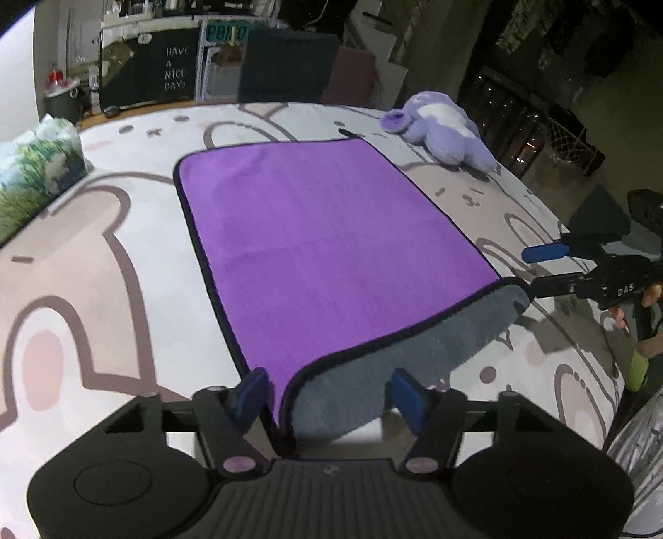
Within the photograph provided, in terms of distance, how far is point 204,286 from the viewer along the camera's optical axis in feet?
0.70

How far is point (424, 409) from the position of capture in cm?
10.0

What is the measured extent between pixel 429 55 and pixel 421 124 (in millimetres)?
2731

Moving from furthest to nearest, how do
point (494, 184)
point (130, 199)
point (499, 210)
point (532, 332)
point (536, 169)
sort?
point (536, 169) → point (494, 184) → point (499, 210) → point (532, 332) → point (130, 199)

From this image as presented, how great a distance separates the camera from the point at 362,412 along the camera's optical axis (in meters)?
0.18

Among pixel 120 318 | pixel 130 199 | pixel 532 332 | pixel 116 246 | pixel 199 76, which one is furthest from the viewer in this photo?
pixel 199 76

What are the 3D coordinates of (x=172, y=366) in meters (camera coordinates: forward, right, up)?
(0.174, -0.099, -0.040)

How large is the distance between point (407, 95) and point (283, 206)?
311.0 centimetres

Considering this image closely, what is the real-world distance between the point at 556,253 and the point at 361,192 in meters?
0.23

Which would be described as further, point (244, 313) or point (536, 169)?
point (536, 169)

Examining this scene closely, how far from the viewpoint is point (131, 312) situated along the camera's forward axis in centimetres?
18.5

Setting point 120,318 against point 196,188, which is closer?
point 120,318

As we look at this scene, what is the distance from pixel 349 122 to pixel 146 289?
44.3 cm

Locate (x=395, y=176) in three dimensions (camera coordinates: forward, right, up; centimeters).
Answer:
(38.2, 8.8, 16.8)

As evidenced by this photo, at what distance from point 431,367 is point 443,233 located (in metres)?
0.19

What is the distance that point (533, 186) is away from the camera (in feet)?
6.25

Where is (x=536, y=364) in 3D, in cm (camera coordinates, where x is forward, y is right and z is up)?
(25.9, 20.9, -6.3)

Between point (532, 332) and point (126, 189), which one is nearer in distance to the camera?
point (126, 189)

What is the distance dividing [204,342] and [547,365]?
1.057 feet

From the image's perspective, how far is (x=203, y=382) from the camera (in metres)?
0.17

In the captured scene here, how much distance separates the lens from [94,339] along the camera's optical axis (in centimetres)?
16.5

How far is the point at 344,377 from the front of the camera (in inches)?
6.99

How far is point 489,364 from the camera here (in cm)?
24.3
